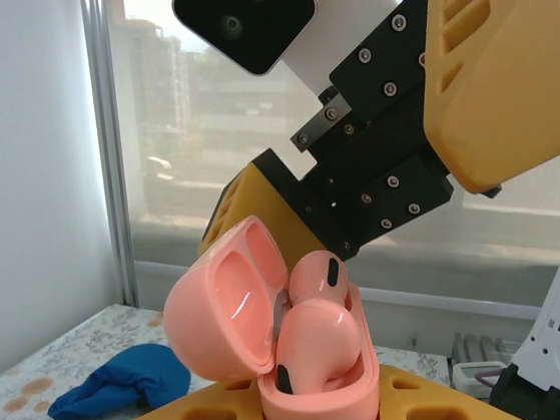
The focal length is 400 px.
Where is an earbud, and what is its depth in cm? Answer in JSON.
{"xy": [319, 340], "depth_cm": 6.5}
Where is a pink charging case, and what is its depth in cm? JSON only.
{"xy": [223, 306], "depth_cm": 6.4}
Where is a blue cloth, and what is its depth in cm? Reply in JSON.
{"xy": [147, 373], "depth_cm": 56.5}
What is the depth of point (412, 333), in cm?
85.3
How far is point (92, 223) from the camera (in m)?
0.825
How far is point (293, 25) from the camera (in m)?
0.147
